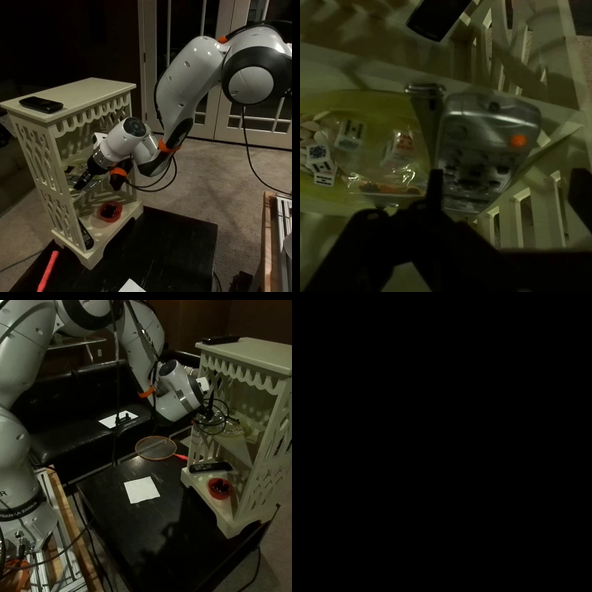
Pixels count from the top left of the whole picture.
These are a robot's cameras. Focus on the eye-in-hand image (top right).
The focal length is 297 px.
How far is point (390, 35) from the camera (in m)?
0.49
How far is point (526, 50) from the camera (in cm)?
31.1
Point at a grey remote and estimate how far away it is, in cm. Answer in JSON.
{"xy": [482, 150], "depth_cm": 15.1}
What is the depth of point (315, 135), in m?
0.20
